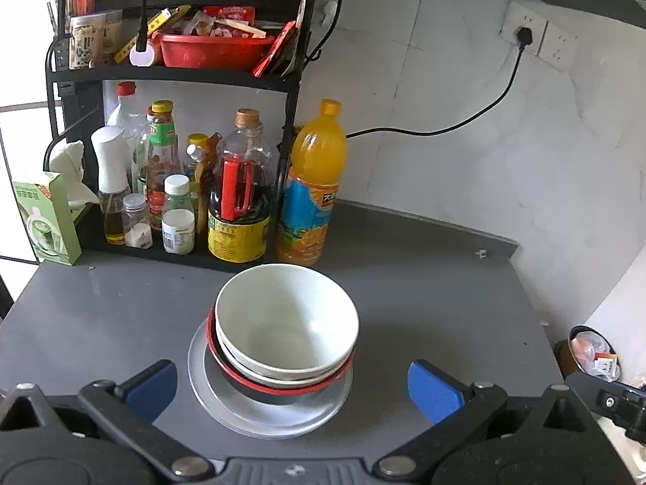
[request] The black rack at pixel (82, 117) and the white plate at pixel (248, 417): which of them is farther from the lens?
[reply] Of the black rack at pixel (82, 117) and the white plate at pixel (248, 417), the camera is farther from the black rack.
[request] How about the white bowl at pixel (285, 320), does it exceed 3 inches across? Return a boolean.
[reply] True
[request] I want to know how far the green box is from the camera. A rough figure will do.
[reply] From the lens, the green box is about 18 inches away.
